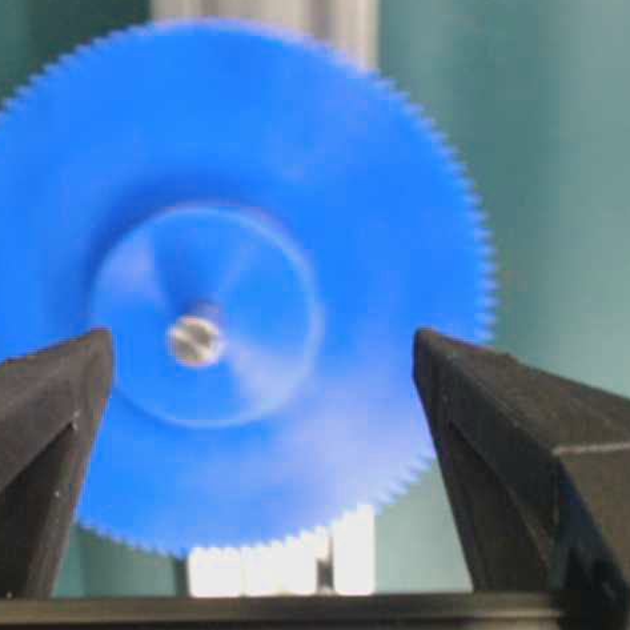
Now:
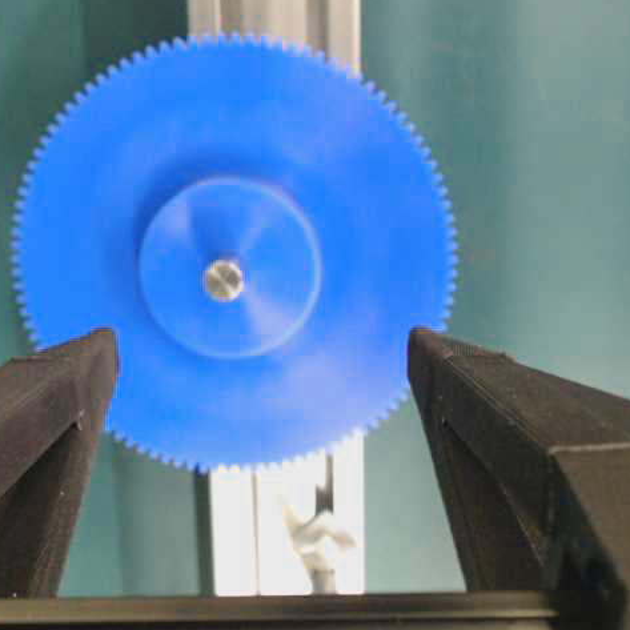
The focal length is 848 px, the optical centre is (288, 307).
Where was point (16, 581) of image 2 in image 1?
on the gripper
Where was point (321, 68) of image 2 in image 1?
[318, 64]
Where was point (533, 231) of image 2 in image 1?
[575, 253]
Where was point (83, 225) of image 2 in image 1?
[20, 264]
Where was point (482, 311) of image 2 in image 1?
[512, 347]
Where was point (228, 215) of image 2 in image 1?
[201, 252]
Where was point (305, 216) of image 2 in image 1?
[299, 251]
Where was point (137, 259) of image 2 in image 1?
[89, 305]
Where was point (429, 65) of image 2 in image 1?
[451, 52]
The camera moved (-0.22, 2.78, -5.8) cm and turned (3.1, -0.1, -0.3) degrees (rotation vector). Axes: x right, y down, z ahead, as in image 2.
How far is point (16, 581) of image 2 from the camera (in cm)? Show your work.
In image 1: it moves with the camera, so can't triangulate
Estimated depth: about 12.4 cm
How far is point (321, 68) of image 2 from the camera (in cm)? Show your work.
In image 1: (318, 64)
Lens distortion: small
With the camera's turn undone = (318, 64) rotated by (-3.1, 0.1, 0.3) degrees = (320, 113)
Shift in y = 113 - 68 = 45 px
Pixels from centre = 113 - 307 = -194 px
Depth = (focal length * move down - pixels from centre * move ahead) / shift = (848 * 2.78 - (-194) * (-5.8)) / 45 = (2357.44 - 1125.2) / 45 = 1232.24 / 45 = 27.4 cm
